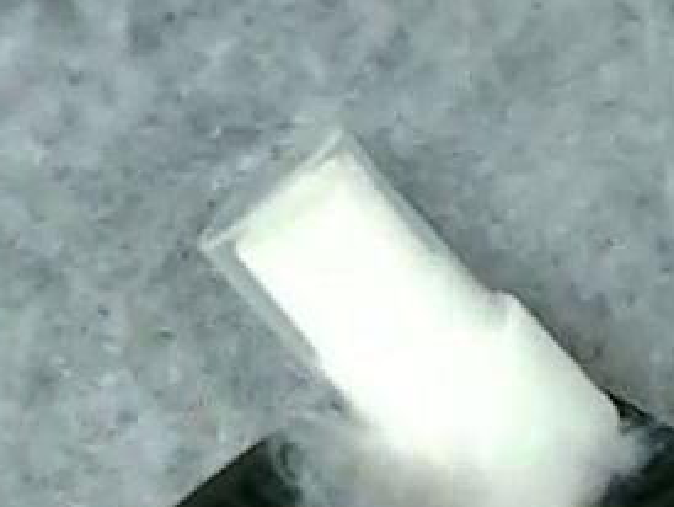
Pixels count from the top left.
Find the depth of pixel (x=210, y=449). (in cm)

The depth is 13.5 centimeters.

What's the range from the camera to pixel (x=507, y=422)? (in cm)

The depth is 11.2 centimeters.

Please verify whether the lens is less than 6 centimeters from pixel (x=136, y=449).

No

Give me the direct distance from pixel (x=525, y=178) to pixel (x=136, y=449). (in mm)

Approximately 58 millimeters.

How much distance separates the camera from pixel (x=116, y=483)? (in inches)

5.4 inches, roughly.

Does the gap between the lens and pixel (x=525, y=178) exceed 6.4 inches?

No

